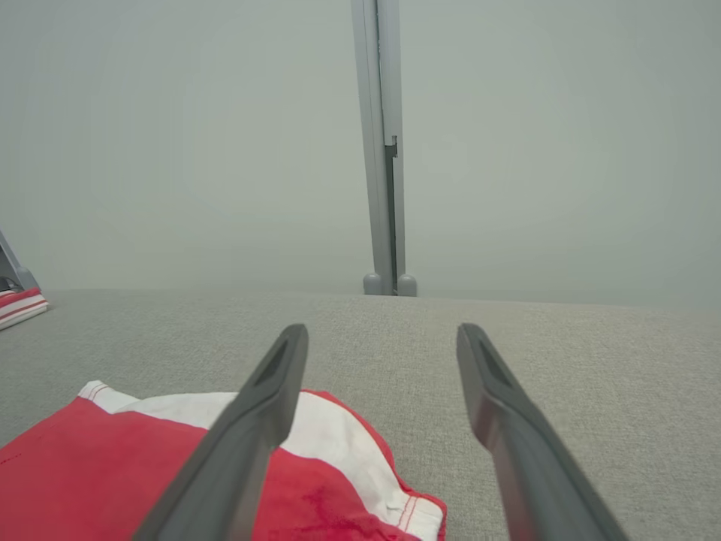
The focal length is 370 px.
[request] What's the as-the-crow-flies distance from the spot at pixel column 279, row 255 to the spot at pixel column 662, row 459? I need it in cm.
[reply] about 71.9 cm
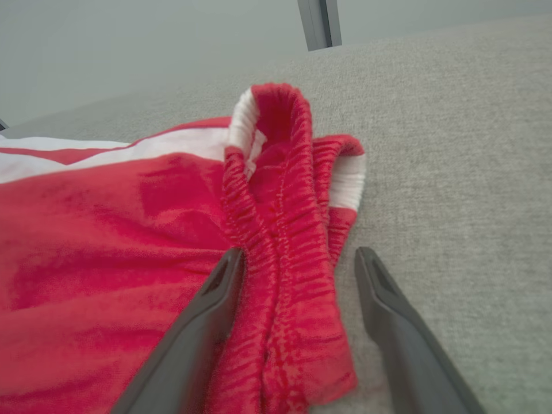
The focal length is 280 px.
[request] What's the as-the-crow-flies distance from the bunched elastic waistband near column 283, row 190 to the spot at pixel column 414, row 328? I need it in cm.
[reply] about 5.6 cm
